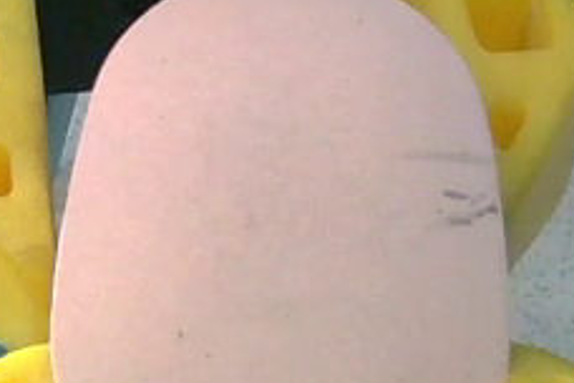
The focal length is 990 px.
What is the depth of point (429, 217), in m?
0.09
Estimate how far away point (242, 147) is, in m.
0.09
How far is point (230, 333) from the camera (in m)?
0.08
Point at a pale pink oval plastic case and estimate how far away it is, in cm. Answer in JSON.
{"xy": [283, 313], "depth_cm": 8.3}
